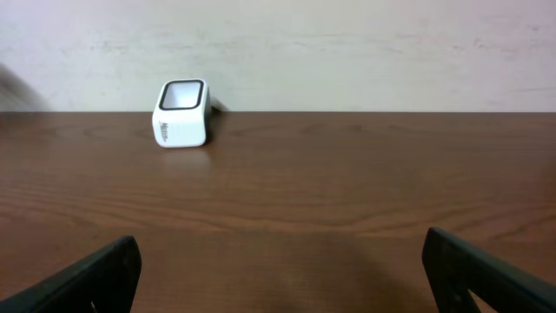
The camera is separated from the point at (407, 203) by fourteen inches.
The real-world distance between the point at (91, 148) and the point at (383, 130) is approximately twenty-one inches.
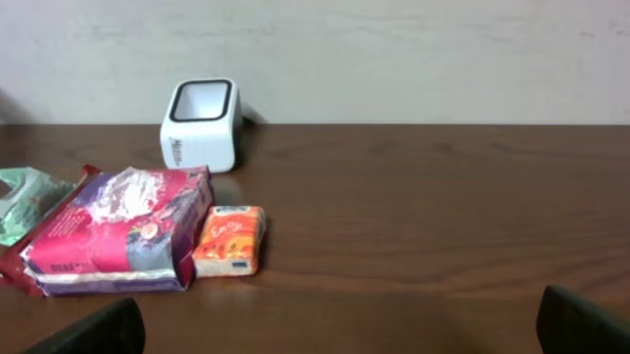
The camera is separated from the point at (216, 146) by nineteen inches.
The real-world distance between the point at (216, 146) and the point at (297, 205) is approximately five inches.
